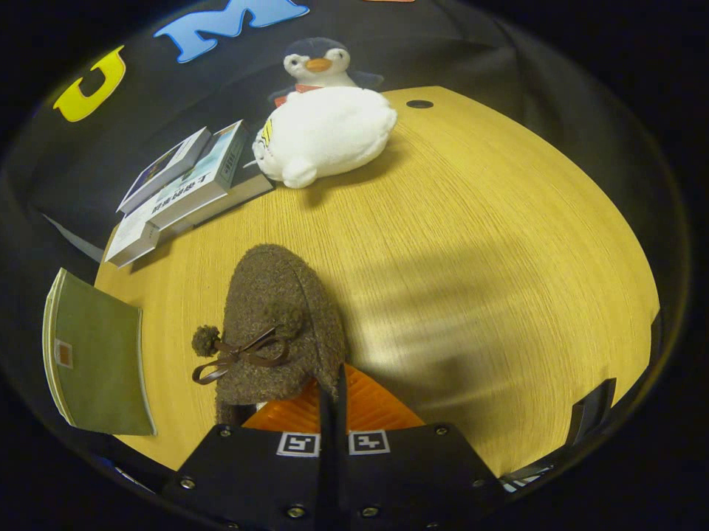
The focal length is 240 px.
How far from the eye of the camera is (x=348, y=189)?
283 millimetres

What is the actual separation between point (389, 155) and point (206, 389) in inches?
15.91

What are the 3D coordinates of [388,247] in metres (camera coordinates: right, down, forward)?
(0.032, -0.020, 0.229)

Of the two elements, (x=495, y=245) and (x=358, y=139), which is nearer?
(x=495, y=245)

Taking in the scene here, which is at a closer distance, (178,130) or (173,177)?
(173,177)

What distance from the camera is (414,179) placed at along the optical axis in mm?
267

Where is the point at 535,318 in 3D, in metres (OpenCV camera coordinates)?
(0.156, 0.048, 0.159)

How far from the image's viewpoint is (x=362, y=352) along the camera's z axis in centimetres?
18.5

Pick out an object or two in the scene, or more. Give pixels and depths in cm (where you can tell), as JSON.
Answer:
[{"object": "penguin toy", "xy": [320, 63]}, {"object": "white plush toy", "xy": [327, 133], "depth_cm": 22.7}, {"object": "brown fuzzy shoe", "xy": [275, 316]}, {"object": "green booklet", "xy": [98, 354]}, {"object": "wooden table", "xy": [483, 259], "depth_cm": 19.8}]

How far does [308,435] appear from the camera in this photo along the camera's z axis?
0.06 m

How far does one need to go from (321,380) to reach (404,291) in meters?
0.12

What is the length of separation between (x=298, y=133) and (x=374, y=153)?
3.53 inches

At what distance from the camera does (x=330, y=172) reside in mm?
262

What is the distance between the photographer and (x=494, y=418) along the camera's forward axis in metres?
0.13

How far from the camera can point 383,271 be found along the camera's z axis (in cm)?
21.7

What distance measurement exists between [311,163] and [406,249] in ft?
0.49

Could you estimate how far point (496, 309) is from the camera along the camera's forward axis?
174mm

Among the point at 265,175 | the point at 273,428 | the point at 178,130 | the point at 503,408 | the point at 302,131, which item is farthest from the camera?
the point at 178,130
